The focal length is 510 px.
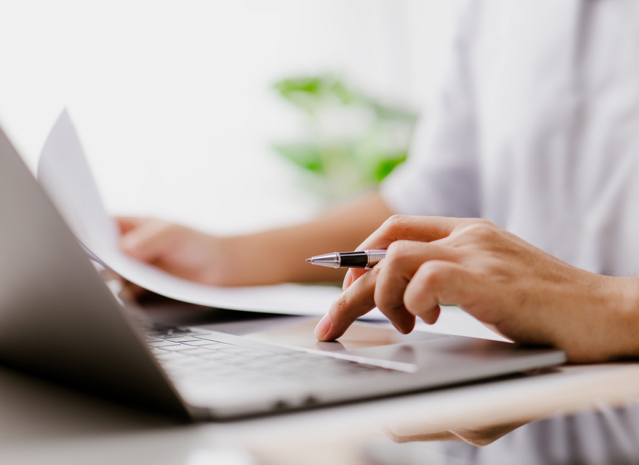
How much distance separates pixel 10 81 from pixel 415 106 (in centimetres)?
137

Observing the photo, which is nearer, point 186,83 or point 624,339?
point 624,339

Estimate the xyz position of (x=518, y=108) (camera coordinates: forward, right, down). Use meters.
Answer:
(0.66, 0.25, -0.16)

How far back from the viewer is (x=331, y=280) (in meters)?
0.71

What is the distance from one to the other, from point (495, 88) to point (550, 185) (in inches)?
7.0

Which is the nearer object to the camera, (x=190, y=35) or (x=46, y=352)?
(x=46, y=352)

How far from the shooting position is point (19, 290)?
224 mm

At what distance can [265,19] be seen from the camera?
6.04ft

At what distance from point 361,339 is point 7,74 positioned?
1412mm

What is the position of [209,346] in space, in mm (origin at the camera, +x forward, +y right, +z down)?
(256, -55, 57)

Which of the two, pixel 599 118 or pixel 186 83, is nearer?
pixel 599 118

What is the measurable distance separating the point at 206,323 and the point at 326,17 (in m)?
1.82

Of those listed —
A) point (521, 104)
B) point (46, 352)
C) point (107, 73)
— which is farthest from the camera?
point (107, 73)

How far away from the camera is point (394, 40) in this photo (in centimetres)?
208

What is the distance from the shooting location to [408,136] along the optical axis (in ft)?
5.49

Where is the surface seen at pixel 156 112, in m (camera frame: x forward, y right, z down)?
(1.67, -0.53, -0.39)

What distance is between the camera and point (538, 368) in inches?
8.8

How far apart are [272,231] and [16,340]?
471 millimetres

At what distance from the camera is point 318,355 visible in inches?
8.8

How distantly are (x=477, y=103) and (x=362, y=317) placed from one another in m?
0.51

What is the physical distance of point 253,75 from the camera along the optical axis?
5.96 ft

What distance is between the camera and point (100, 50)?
1541mm

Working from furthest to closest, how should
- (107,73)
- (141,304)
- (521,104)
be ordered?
(107,73)
(521,104)
(141,304)
